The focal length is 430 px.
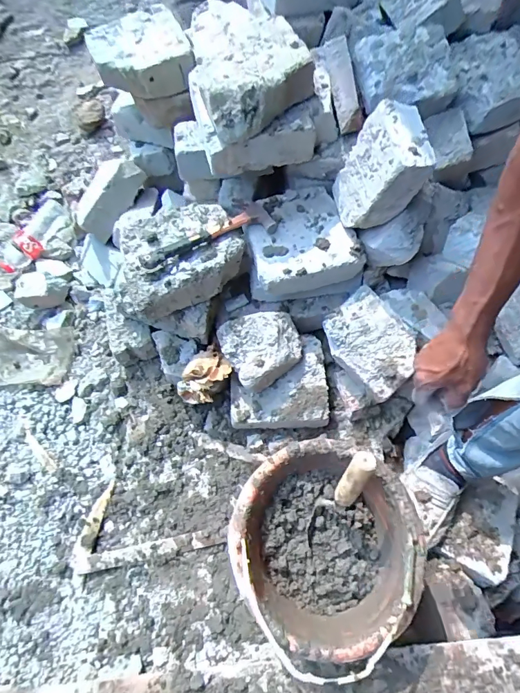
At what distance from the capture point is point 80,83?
146.3 centimetres

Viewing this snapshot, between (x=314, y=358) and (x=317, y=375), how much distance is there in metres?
0.04

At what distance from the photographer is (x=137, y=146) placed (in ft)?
3.51

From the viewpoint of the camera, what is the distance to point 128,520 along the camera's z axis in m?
0.83

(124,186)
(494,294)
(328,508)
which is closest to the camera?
(494,294)

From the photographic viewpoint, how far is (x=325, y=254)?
2.714 ft

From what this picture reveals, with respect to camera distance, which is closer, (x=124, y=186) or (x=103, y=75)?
(x=103, y=75)

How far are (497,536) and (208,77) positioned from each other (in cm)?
98.2

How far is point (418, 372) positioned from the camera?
20.28 inches

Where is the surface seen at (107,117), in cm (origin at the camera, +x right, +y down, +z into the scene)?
(-47.5, -71.3, 133.4)

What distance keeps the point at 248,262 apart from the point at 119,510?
0.57 m

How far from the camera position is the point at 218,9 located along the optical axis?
859 millimetres

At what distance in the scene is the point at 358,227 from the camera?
80.8cm

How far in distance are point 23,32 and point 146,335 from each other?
1.49m

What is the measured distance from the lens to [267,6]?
2.822 feet

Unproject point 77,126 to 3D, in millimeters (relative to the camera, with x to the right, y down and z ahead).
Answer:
(-575, -693, 1348)

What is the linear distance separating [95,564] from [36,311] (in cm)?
61.1

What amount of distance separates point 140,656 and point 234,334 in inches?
22.90

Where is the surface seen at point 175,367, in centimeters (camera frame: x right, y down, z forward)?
(-17.4, 4.4, 89.0)

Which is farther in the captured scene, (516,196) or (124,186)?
(124,186)

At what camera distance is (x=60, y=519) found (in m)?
0.85

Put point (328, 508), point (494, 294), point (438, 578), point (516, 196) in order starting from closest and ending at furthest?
point (516, 196) → point (494, 294) → point (328, 508) → point (438, 578)

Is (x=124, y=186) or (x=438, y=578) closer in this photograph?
(x=438, y=578)
